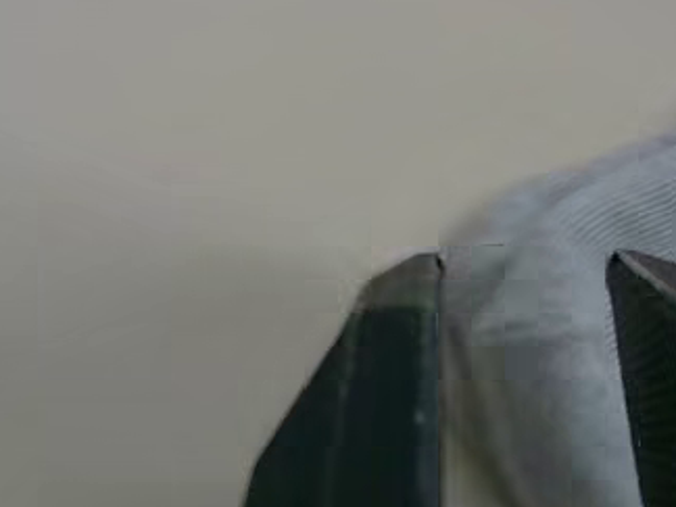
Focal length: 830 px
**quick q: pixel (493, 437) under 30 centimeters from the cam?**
yes

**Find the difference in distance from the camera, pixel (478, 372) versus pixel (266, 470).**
Measured from the camera, pixel (478, 372) sits behind pixel (266, 470) by 6.2 centimeters.

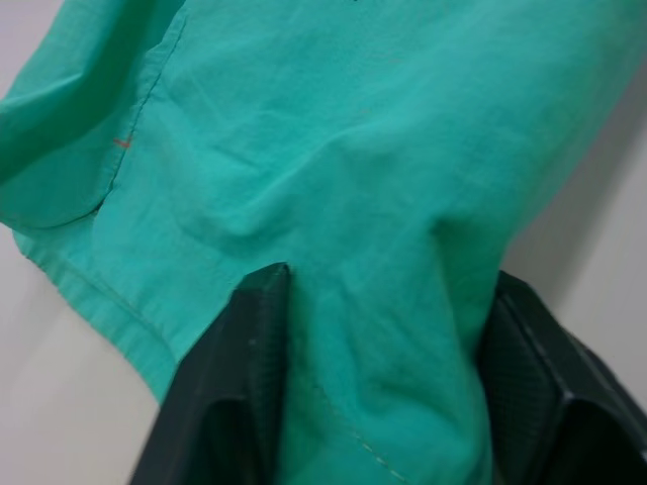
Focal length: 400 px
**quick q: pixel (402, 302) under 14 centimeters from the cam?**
yes

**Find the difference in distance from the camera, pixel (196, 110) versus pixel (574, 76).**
Measured from the camera, pixel (196, 110) sits behind pixel (574, 76) by 6.2 centimeters.

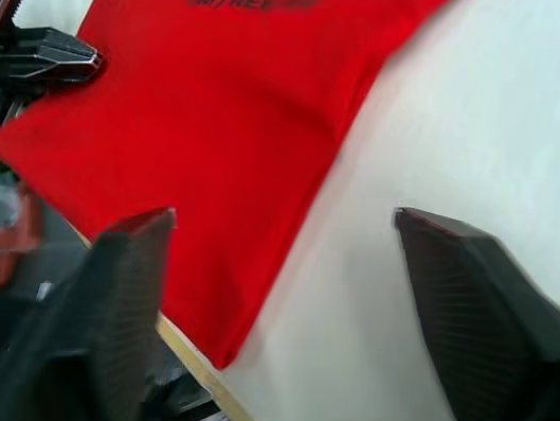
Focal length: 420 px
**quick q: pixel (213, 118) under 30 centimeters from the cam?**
yes

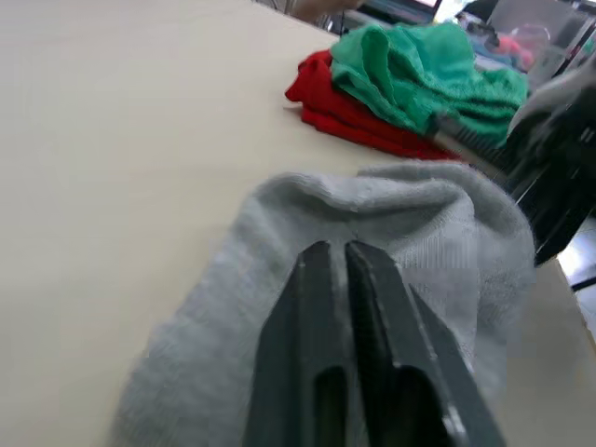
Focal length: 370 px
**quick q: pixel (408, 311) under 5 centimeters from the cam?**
no

